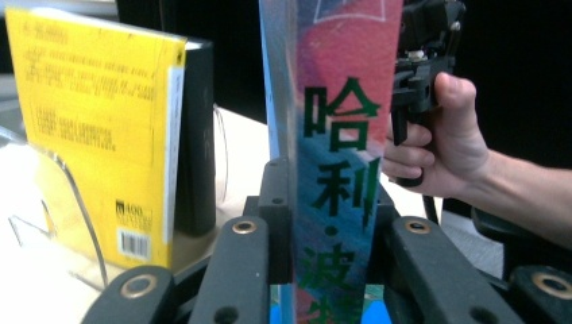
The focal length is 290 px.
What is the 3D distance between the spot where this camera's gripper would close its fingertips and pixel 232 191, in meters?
0.337

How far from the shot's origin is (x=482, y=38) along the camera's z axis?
83.5 centimetres

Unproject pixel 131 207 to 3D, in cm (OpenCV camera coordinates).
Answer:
(-14.2, 4.1, 26.7)

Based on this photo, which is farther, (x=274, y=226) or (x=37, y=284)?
(x=37, y=284)

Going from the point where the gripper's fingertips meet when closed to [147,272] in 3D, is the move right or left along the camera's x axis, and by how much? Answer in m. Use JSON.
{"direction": "left", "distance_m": 0.038}

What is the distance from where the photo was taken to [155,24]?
1.280m

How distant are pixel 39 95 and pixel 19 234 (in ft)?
0.539

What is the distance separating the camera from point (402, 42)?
9.15 inches

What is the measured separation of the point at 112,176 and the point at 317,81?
26.2cm

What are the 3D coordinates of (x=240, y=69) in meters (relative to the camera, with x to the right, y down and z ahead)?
(-0.181, -0.368, 1.162)

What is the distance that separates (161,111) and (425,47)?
0.211 m

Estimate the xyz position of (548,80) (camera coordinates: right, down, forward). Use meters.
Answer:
(0.742, -0.232, 0.823)

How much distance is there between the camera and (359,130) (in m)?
0.059

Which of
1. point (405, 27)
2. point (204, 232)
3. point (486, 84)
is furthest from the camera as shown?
point (486, 84)

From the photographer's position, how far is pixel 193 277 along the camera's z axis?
0.220 ft

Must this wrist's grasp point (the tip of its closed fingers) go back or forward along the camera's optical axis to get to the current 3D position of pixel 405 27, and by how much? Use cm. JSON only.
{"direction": "forward", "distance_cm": 11.3}

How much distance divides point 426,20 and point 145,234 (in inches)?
11.77

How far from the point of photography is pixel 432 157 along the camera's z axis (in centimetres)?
26.0

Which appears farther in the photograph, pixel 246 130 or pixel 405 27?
pixel 246 130

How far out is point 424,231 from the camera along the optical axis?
0.072m

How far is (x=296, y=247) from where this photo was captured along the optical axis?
74 mm

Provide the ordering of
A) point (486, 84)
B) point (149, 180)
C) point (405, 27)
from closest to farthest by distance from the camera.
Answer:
point (405, 27) < point (149, 180) < point (486, 84)

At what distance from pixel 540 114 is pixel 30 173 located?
1.162 m

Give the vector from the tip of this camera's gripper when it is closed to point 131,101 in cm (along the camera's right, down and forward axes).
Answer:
(-13.3, -5.6, 12.0)

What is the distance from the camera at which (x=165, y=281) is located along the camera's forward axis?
0.057 m

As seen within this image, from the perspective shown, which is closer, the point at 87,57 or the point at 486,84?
the point at 87,57

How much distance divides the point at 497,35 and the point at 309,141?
1025 millimetres
